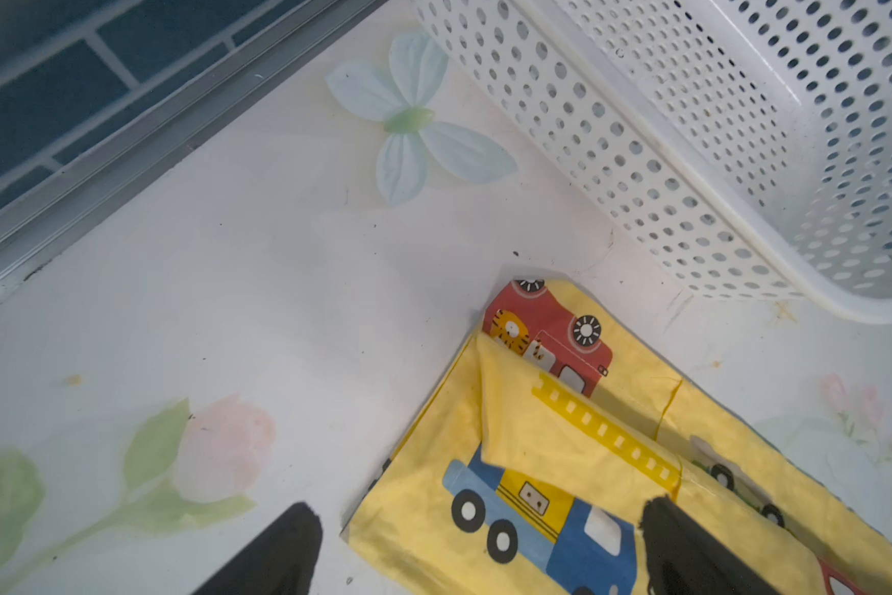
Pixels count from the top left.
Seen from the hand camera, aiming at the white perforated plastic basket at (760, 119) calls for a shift up.
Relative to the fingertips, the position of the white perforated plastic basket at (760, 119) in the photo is higher.
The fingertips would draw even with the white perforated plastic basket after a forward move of 24.6cm.
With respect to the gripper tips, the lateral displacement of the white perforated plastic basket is 22.5cm right.
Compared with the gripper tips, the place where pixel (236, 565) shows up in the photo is lower.
